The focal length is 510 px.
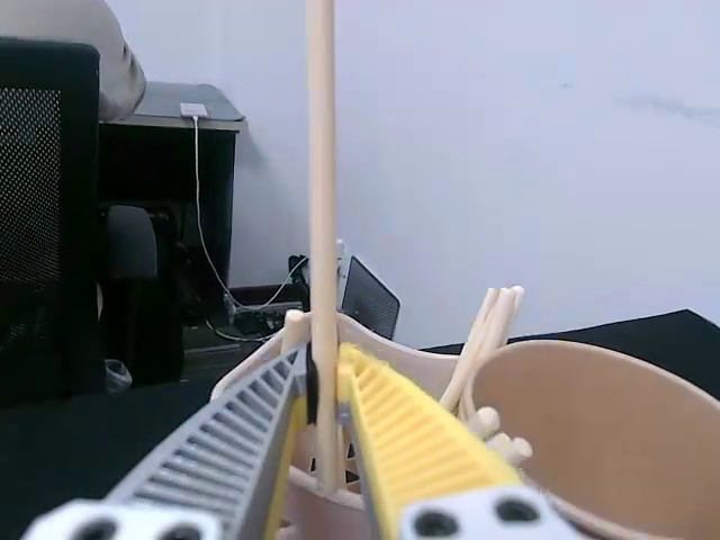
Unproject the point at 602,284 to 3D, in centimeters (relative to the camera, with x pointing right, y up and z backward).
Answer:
(36.7, -2.9, -74.0)

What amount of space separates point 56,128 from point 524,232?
2.239ft

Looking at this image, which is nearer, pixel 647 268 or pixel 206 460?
pixel 206 460

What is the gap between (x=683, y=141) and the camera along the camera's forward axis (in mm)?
617

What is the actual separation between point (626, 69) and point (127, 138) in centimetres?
125.0

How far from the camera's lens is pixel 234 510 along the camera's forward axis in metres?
0.077

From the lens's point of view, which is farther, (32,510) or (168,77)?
(168,77)

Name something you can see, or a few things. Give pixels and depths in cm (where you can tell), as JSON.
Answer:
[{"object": "basket", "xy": [394, 360]}, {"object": "dark chair", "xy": [45, 215], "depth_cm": 51.8}, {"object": "cups", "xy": [596, 428]}]

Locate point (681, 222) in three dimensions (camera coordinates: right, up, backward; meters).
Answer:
(0.412, 0.052, -0.634)

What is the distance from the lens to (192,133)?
145.7 cm

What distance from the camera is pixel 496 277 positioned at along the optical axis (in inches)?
36.49

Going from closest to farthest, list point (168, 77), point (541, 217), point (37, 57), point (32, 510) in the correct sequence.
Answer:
point (32, 510), point (37, 57), point (541, 217), point (168, 77)

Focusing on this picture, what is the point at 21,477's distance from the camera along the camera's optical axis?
30.6 cm

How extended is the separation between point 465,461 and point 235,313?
1.675 metres

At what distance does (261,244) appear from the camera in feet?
5.547

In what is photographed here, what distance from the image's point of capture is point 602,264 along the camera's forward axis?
73.6 cm

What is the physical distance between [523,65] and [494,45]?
0.077m

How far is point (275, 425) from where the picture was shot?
98mm
